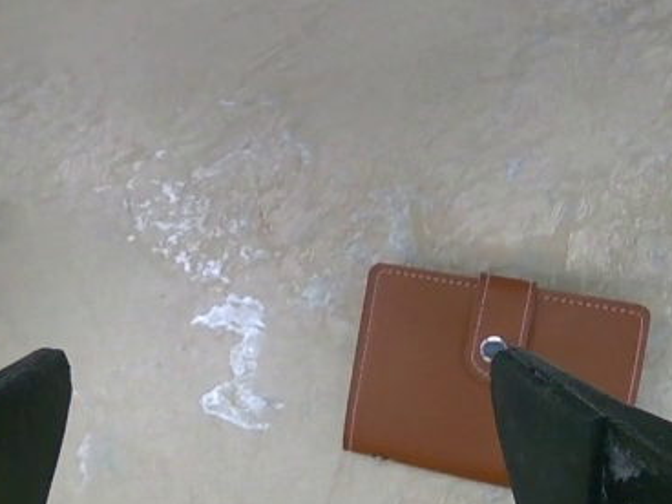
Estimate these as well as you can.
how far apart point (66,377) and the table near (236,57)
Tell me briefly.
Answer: Point (66,377) and the table near (236,57) are 21.0 cm apart.
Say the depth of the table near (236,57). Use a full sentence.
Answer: By my estimate, the table near (236,57) is 32.1 cm from the camera.
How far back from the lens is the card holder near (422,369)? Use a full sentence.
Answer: From the viewpoint of this photo, the card holder near (422,369) is 28.0 cm away.
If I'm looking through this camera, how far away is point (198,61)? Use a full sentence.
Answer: In this image, the depth of point (198,61) is roughly 32.5 cm.
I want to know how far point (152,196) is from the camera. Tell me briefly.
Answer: Point (152,196) is at a depth of 32.6 cm.
